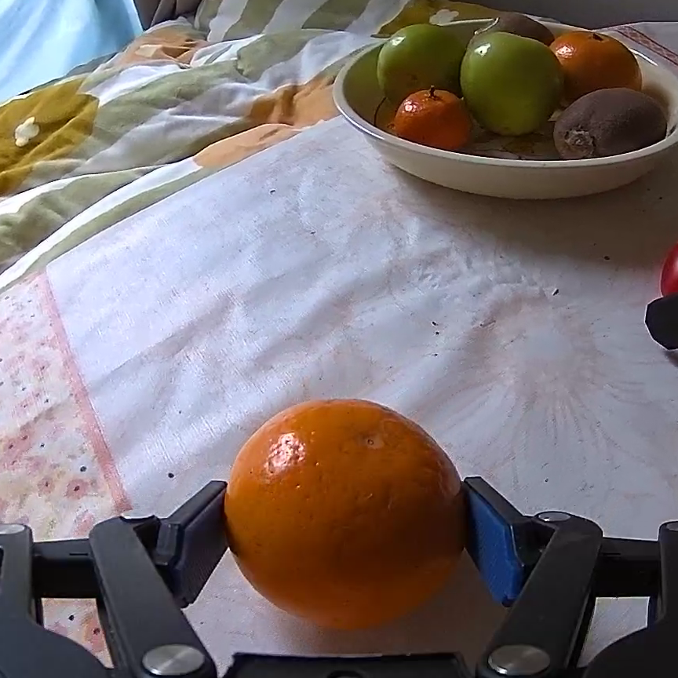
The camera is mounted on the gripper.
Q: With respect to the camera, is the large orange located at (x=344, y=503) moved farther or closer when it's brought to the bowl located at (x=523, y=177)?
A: farther
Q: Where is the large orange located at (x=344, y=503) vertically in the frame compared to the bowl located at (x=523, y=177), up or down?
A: down
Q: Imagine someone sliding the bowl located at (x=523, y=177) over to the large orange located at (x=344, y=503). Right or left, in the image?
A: left
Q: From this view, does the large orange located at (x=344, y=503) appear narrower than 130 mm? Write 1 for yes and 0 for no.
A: 1
